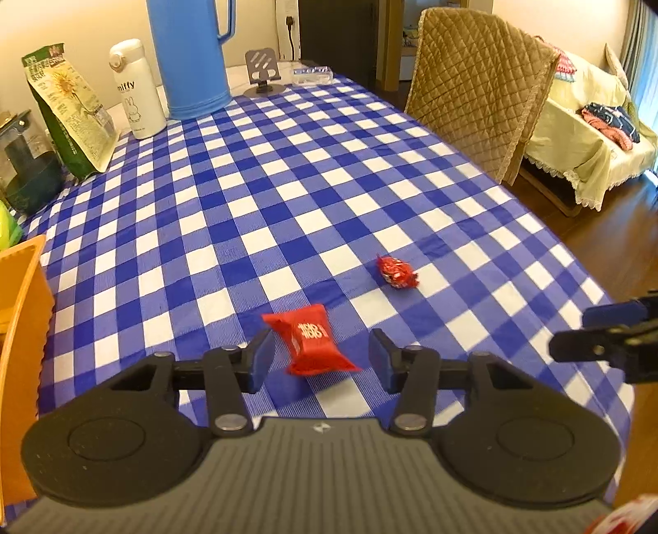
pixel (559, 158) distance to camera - 129.0 cm
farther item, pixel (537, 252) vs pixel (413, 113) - pixel (413, 113)
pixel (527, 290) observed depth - 23.8 cm
